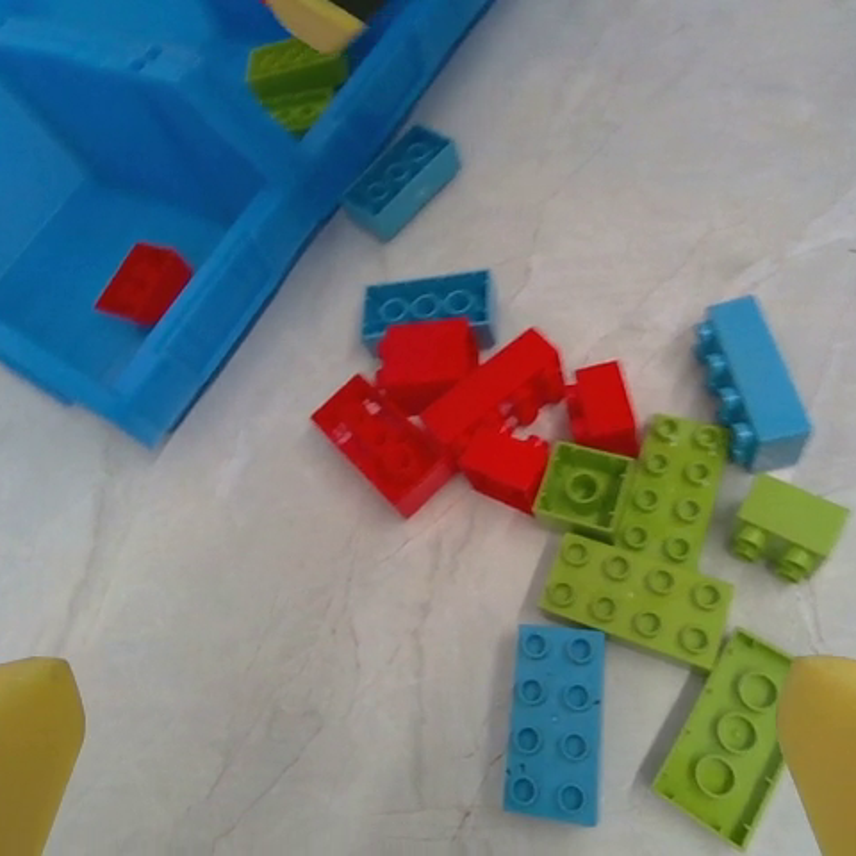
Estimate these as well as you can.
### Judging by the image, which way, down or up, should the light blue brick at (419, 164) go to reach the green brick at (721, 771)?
down

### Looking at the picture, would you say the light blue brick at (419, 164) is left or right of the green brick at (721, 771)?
left

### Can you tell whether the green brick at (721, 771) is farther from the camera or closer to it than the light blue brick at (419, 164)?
closer

